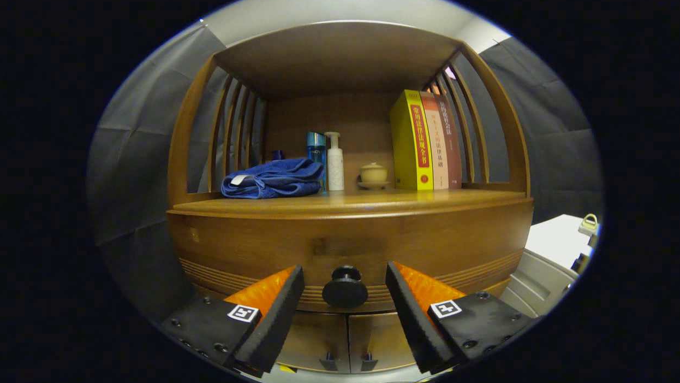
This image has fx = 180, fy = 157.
true distance the knob seen at (345, 288) to the folded blue towel seen at (273, 180):
9 inches.
farther of the countertop seen at (350, 203) and the knob seen at (345, 288):
The countertop.
depth offset the folded blue towel seen at (273, 180) relative to the cabinet seen at (219, 249):
4 inches.
Euclidean distance the lidded cup seen at (373, 173) to the countertop seen at (350, 203):
11 inches.
